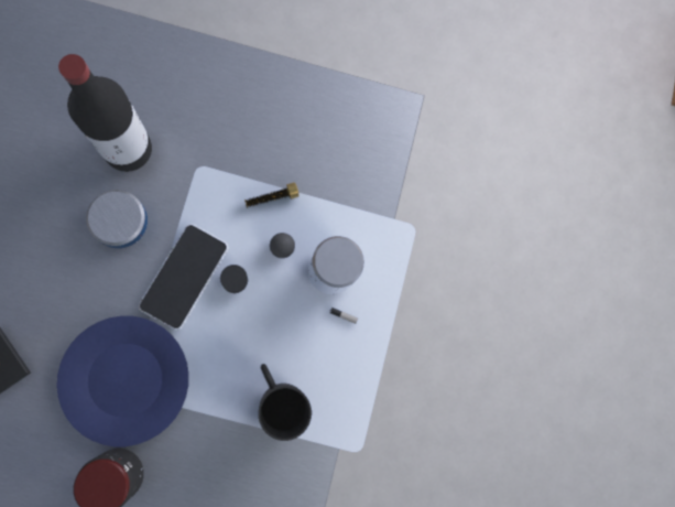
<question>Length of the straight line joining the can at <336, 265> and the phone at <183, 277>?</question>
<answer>The real-world distance between the can at <336, 265> and the phone at <183, 277> is approximately 246 mm.</answer>
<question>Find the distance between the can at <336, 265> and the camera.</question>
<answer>The camera is separated from the can at <336, 265> by 955 mm.</answer>
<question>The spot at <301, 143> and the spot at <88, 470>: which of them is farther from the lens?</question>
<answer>For the spot at <301, 143> versus the spot at <88, 470>, the deeper object is the spot at <301, 143>.</answer>
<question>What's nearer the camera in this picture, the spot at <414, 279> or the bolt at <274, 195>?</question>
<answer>Between the spot at <414, 279> and the bolt at <274, 195>, the one more in the foreground is the bolt at <274, 195>.</answer>
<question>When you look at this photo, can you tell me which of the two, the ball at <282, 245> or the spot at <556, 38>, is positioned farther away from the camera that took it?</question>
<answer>Between the ball at <282, 245> and the spot at <556, 38>, the one lying at greater depth is the spot at <556, 38>.</answer>
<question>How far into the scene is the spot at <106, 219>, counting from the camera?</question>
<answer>The distance between the lens and the spot at <106, 219> is 1008 mm.</answer>
